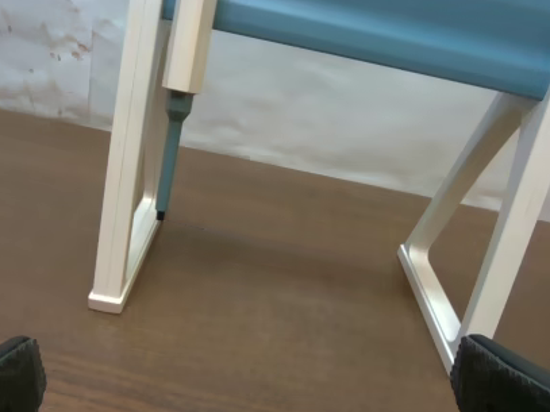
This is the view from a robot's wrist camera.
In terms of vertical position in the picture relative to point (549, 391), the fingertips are further up.
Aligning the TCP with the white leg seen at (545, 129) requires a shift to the right.
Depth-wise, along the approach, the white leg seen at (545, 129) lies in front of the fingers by 21.3 cm.
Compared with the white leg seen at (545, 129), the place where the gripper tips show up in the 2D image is lower.
